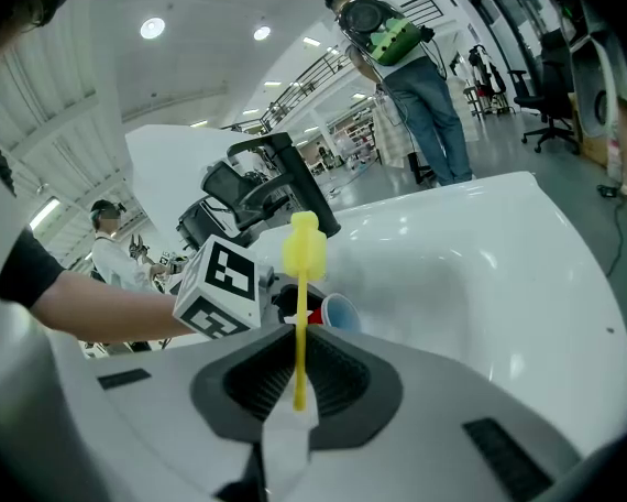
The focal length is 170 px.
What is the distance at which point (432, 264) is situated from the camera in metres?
0.151

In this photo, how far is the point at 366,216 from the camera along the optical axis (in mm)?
272

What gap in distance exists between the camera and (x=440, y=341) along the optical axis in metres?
0.105

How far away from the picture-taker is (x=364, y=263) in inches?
8.58

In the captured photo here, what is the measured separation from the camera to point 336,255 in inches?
10.31

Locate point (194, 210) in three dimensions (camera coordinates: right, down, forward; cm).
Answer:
(-177.4, -59.2, 208.5)

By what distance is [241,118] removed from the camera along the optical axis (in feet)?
18.321

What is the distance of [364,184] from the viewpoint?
230.5 cm

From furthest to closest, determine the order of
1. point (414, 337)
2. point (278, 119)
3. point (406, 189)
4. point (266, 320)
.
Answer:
point (278, 119) → point (406, 189) → point (266, 320) → point (414, 337)

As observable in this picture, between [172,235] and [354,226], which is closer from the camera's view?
[354,226]

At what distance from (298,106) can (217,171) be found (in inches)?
228.95

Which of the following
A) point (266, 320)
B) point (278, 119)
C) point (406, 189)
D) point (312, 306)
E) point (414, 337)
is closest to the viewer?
point (414, 337)

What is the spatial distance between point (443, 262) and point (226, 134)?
17.291ft

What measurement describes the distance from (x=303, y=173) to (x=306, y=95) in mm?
7045

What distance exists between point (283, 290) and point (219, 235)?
2.581 meters

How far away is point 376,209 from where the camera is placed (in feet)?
0.875

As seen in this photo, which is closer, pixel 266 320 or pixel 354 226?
pixel 266 320

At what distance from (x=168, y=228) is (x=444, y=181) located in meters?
3.773

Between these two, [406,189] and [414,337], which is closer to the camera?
[414,337]

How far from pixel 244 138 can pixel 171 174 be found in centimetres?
260.4

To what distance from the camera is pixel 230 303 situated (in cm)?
12.6

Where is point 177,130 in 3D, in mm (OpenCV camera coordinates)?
(-3041, -2729, 2523)

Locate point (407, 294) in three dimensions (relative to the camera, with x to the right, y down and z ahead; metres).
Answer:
(0.093, 0.043, 0.153)
